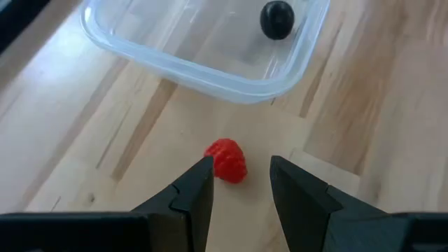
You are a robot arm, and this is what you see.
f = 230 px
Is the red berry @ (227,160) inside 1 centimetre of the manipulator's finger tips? No.
